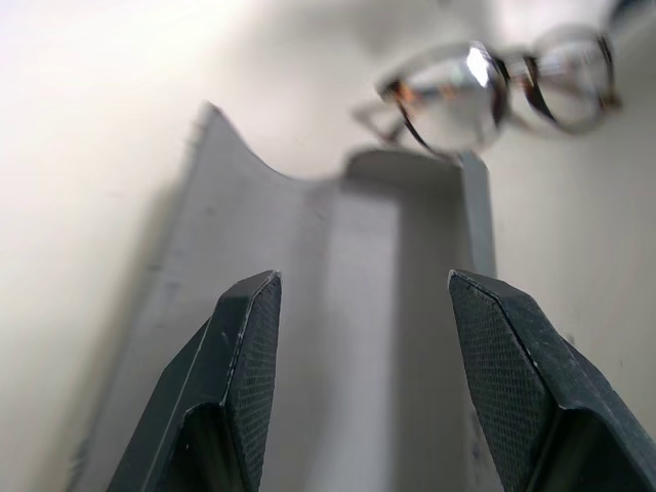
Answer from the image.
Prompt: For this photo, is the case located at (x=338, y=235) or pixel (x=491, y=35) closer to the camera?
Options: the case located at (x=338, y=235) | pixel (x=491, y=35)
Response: the case located at (x=338, y=235)

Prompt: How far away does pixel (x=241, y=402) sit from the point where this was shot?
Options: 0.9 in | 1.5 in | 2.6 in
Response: 2.6 in

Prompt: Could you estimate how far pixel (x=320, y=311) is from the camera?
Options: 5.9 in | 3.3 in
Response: 5.9 in

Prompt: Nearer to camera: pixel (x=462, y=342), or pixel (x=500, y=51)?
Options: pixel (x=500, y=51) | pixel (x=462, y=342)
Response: pixel (x=462, y=342)

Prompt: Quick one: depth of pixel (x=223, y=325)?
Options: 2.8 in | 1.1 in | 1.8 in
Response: 2.8 in

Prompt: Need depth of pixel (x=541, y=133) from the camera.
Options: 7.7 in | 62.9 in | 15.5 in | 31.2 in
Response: 7.7 in

